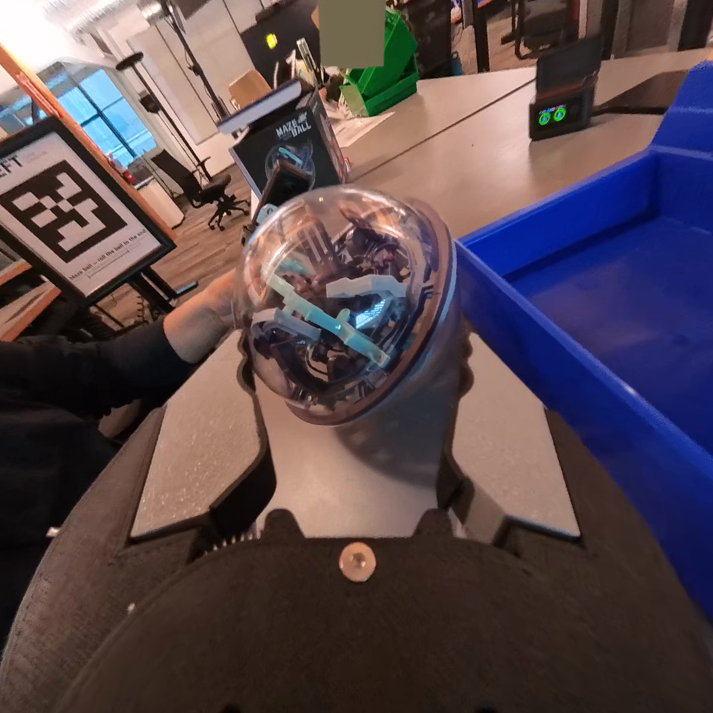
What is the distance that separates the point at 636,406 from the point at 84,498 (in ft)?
0.48

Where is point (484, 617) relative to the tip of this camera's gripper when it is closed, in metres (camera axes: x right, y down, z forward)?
(0.019, 0.052, -0.109)

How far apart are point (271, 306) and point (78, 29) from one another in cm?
816.7

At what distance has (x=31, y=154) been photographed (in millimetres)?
602

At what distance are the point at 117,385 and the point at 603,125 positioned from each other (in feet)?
2.59

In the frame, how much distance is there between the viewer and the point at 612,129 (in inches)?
15.37

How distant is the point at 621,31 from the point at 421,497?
3.193 feet

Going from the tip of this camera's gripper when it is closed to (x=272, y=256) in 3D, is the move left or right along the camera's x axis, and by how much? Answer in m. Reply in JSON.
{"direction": "left", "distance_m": 0.042}

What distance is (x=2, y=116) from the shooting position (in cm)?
453.3

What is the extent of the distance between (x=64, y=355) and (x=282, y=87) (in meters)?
0.53

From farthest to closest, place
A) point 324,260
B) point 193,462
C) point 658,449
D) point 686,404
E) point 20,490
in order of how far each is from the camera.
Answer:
point 20,490
point 686,404
point 324,260
point 658,449
point 193,462

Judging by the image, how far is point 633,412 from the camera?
0.09 m

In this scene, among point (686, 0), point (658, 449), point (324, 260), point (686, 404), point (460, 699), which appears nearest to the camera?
point (460, 699)

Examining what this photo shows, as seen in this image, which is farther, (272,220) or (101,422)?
(101,422)

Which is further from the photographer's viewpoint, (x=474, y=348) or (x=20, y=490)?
(x=20, y=490)

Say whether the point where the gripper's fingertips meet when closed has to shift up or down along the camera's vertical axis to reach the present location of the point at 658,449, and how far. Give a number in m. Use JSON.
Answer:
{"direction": "down", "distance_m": 0.042}

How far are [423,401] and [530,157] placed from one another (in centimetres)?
42.3

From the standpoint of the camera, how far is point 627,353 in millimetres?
199

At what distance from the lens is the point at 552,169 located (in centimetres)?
38.7

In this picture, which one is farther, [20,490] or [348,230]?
[20,490]

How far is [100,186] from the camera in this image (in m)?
0.66

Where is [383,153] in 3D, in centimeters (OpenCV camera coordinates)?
(6.6, -49.1, 72.2)

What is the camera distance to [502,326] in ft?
0.59

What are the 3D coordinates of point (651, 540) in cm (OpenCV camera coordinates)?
(5.6, 3.5, 5.7)

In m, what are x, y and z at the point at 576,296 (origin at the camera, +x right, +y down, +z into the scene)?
(0.179, -0.048, 0.243)

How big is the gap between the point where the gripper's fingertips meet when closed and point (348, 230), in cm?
4.9

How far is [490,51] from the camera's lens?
13.823 feet
